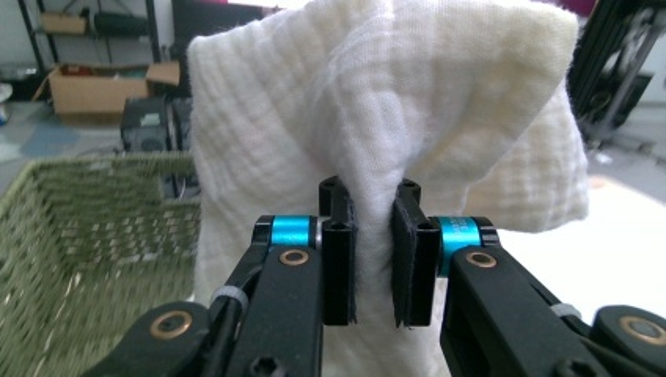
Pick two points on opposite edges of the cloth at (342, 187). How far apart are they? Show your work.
Real size ≈ 15.1 cm
Endpoints: (203, 187), (585, 187)
Size in the image = 585 - 203 = 382 px
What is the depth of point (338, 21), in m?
0.110
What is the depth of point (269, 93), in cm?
13.2
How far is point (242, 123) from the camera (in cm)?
13.6
